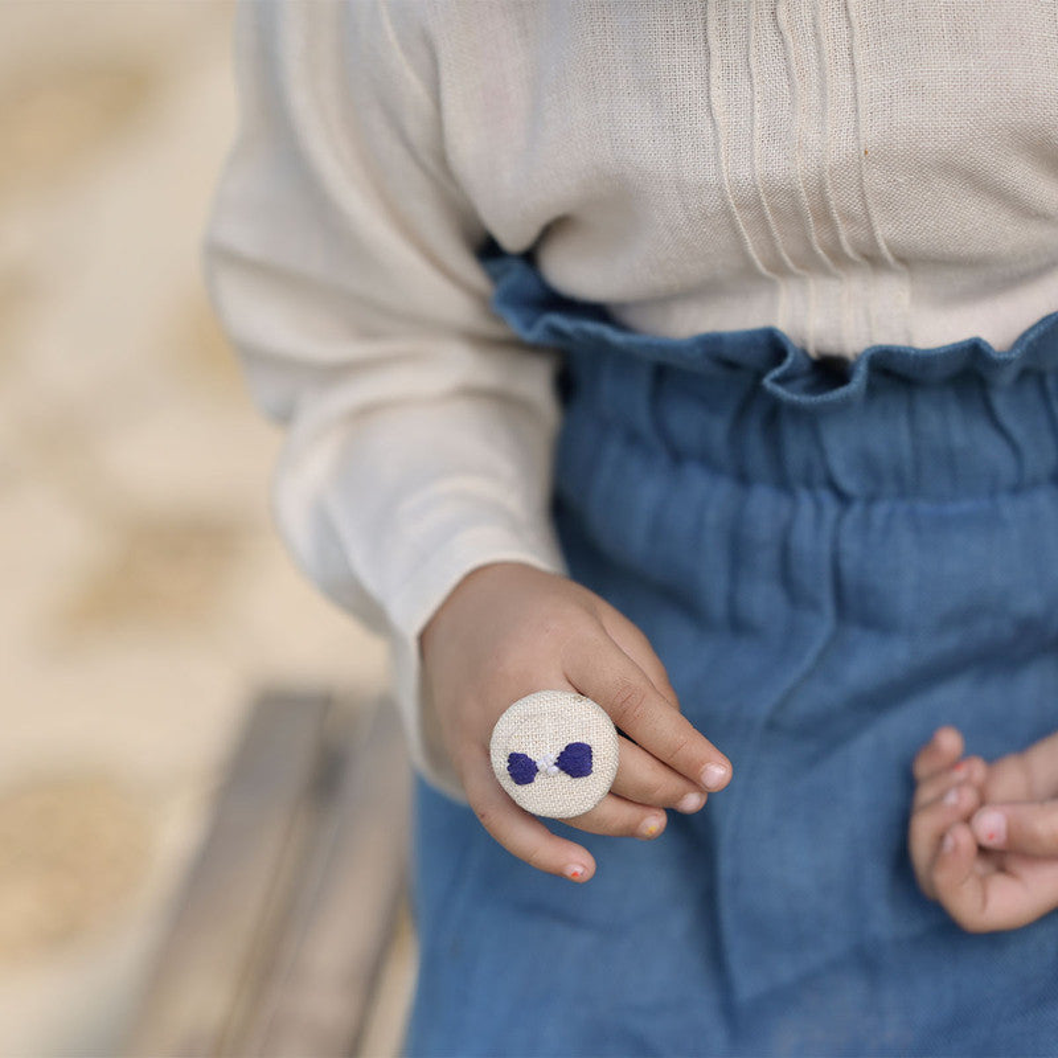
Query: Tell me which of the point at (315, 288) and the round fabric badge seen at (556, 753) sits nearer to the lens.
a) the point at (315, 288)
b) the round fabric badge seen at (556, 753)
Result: b
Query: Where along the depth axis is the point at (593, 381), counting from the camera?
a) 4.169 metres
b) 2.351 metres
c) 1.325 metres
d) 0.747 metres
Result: d
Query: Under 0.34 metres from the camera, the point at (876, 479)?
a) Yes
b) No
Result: b
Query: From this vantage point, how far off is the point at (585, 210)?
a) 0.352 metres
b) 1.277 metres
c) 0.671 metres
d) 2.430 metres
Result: c
